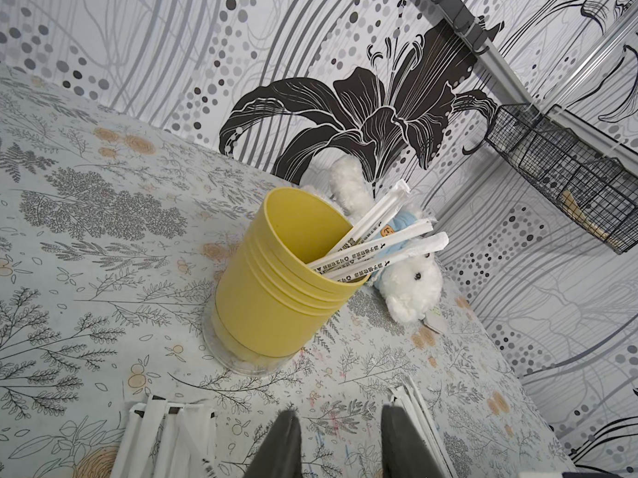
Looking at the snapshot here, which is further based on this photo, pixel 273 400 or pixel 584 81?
pixel 584 81

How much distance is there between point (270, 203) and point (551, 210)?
768 mm

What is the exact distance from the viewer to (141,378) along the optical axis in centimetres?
27.4

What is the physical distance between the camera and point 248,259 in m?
0.264

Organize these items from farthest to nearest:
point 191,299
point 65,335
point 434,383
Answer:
1. point 434,383
2. point 191,299
3. point 65,335

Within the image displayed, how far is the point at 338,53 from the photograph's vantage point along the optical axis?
1.896 ft

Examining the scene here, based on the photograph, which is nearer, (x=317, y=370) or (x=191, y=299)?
(x=191, y=299)

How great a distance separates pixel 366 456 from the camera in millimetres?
335

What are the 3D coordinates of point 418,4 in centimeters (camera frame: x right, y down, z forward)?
(18.1, -39.3, 55.7)

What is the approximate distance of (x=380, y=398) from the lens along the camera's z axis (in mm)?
402

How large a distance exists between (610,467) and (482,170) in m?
0.689

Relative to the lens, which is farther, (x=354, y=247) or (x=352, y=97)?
(x=352, y=97)

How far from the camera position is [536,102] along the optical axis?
2.558 ft

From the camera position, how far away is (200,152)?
0.560 metres

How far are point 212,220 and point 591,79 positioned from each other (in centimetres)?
93.6

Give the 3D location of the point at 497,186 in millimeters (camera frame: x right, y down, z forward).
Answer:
(509, -138, 858)

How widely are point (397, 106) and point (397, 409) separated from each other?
2.248ft

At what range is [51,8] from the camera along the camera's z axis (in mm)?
444

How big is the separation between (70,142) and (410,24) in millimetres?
567

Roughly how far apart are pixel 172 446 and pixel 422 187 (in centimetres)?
79.5

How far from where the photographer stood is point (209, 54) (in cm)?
52.5

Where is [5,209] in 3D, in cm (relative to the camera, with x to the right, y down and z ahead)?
(-29.0, -2.5, 31.0)

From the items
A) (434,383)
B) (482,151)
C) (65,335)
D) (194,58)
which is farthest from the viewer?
(482,151)
